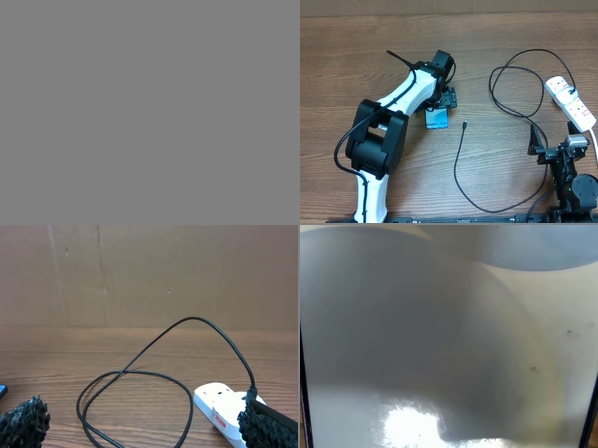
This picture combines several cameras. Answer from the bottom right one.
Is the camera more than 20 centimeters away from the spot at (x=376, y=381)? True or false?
False
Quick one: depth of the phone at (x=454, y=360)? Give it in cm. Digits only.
8.2
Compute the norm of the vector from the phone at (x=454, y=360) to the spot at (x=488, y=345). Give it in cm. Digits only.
0.9
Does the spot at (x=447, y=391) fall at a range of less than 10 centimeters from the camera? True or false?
True
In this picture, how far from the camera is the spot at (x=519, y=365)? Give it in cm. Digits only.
8.3
